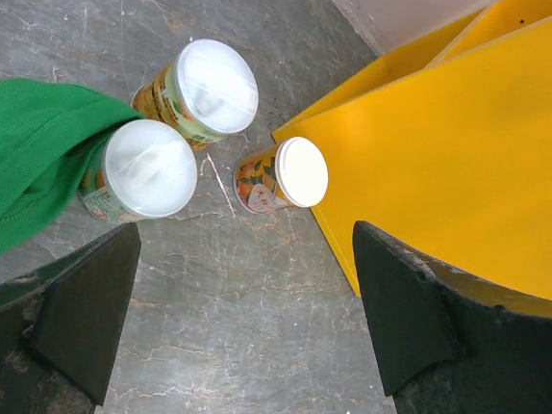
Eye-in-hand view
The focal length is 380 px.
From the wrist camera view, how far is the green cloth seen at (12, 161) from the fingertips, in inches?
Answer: Measured from the fingertips, the green cloth seen at (12, 161) is 6 inches away.
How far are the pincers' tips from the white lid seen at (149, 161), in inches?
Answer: The straight-line distance between the gripper tips and the white lid seen at (149, 161) is 5 inches.
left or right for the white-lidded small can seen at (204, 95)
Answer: With respect to the fingers, the white-lidded small can seen at (204, 95) is located on the left.
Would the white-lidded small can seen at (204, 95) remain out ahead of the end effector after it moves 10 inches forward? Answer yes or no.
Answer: No
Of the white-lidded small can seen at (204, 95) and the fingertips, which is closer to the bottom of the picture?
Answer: The fingertips are closer to the bottom edge than the white-lidded small can seen at (204, 95).
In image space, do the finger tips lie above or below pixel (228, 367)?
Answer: The finger tips appear above pixel (228, 367) in the frame.
